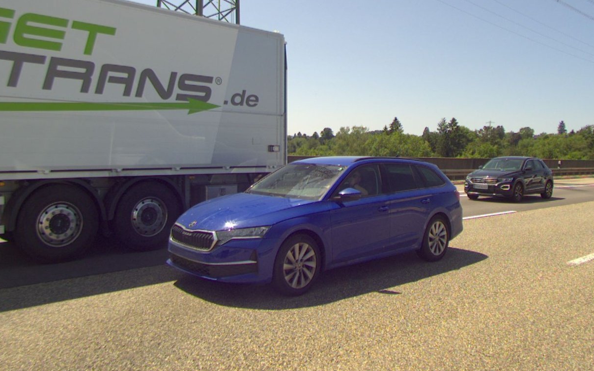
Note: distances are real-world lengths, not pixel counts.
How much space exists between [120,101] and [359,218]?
3.83m

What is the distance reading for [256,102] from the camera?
8626 mm

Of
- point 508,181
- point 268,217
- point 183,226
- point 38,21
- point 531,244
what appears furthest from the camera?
point 508,181

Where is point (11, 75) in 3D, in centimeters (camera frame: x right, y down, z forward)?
(-360, -133, 601)

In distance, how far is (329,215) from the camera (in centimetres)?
554

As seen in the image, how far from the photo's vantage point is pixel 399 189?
6.45m

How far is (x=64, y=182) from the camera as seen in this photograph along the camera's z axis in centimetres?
705

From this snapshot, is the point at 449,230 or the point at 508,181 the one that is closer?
the point at 449,230

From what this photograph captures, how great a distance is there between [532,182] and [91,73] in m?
15.4

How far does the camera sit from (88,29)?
6617mm

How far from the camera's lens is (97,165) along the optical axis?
6.79 m

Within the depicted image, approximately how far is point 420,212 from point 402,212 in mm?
418

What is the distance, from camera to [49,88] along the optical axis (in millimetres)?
6311

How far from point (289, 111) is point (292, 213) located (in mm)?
4159

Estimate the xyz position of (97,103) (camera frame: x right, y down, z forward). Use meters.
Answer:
(-2.81, -1.11, 6.75)

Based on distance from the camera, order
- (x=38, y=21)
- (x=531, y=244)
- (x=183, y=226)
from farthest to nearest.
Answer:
(x=531, y=244), (x=38, y=21), (x=183, y=226)

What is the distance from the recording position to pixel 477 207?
14453 millimetres

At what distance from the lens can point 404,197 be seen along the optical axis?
21.3ft

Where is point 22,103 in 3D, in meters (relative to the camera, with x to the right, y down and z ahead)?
(-3.51, -1.01, 6.11)

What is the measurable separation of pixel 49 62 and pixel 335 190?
13.4 ft

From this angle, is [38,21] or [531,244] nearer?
[38,21]

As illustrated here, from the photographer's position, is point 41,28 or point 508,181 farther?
point 508,181

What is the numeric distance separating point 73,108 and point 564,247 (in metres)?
7.90
